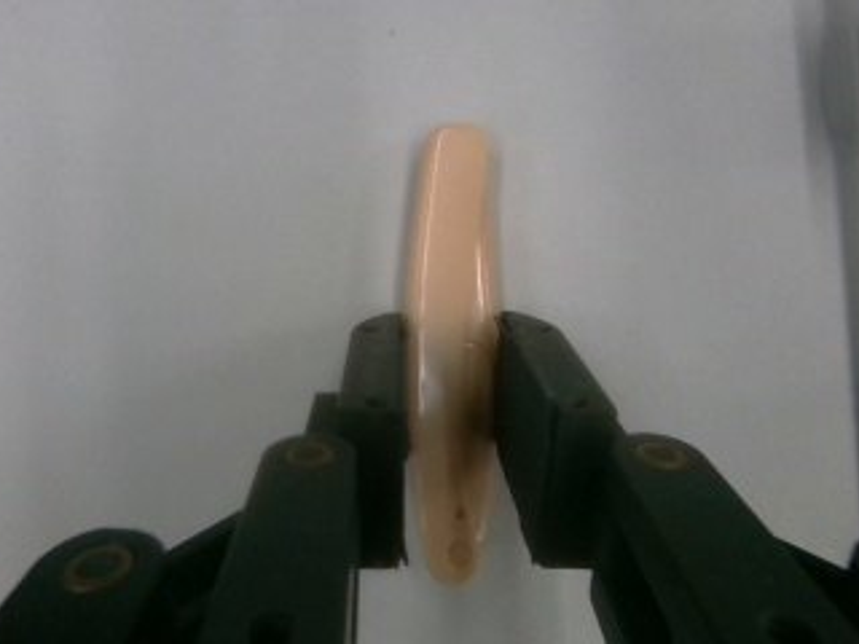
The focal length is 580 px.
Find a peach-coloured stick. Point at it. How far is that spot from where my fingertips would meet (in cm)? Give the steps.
Where the fingertips would meet: pixel (441, 366), depth ≈ 11.2 cm
Peach-coloured stick: pixel (449, 309), depth ≈ 9.1 cm
Forward = object depth − fingertip depth = 9.1 − 11.2 = -2.1 cm
Right of the fingertips ≈ 0.0 cm
Down from the fingertips ≈ -1.0 cm
Distance = √(forward² + right² + down²) = √((-2.1)² + 0.0² + (-1.0)²) = 2.3 cm
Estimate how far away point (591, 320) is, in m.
0.109
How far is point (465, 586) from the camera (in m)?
0.108
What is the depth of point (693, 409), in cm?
10.8
